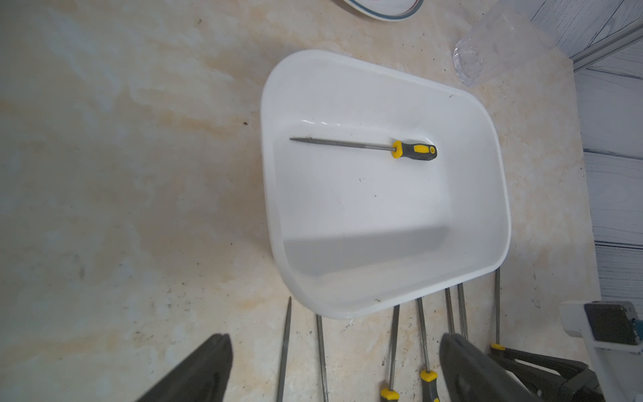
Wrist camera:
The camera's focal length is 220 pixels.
nearer item, the spot at x=159, y=262 vs the spot at x=453, y=116: spot at x=159, y=262
nearer item, the spot at x=94, y=245 vs the spot at x=489, y=124: spot at x=94, y=245
nearer item, the spot at x=425, y=253 vs the spot at x=81, y=128: spot at x=81, y=128
distance the spot at x=94, y=245 to the spot at x=81, y=128 (centimetres): 7
the spot at x=394, y=325 z-depth (centimetres): 23
estimated 3D distance, the spot at x=425, y=253 to the spot at x=159, y=262 (centimetres): 25
d(the spot at x=394, y=325, the spot at x=453, y=116) (centimetres): 21
